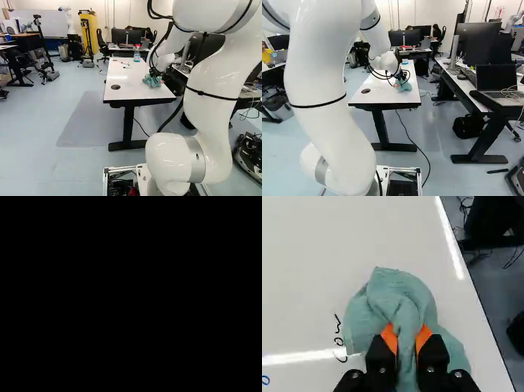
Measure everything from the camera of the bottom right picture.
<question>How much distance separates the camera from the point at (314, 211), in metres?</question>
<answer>Maybe 0.418 m.</answer>
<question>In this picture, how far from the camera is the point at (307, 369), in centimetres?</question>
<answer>Estimated at 26.1 cm.</answer>
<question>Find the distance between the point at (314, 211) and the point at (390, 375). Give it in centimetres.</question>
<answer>That's roughly 41.9 cm.</answer>
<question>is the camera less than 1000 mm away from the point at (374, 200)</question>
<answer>Yes.</answer>
